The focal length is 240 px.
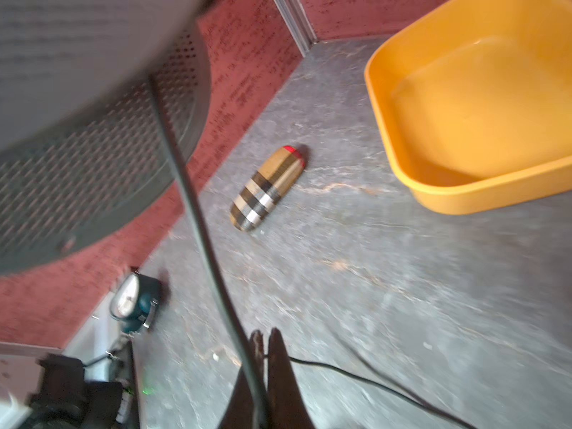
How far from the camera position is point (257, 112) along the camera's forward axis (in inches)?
25.31

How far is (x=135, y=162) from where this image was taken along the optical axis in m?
0.102

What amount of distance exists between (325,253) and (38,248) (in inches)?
11.03

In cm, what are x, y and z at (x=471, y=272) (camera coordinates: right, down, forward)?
(16.4, 4.8, 23.7)

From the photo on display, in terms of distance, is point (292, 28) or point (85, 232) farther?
point (292, 28)

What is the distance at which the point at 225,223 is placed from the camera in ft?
1.518

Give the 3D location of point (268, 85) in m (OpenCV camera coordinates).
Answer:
(-0.050, -0.320, 0.627)

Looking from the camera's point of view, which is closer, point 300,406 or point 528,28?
point 300,406

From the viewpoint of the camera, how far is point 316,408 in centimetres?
25.0

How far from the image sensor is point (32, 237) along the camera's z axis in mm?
83

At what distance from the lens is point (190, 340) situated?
0.379 metres

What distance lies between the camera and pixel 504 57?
0.303 metres

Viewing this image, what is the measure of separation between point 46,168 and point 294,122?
44.2cm

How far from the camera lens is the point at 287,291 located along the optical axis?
1.067 ft

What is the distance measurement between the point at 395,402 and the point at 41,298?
0.743 m

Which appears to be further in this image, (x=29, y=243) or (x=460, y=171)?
(x=460, y=171)

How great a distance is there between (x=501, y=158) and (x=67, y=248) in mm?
351

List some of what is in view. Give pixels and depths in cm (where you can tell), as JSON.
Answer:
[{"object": "thin black cables", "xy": [182, 174]}, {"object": "teal gauge", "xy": [132, 304], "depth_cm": 42.3}]
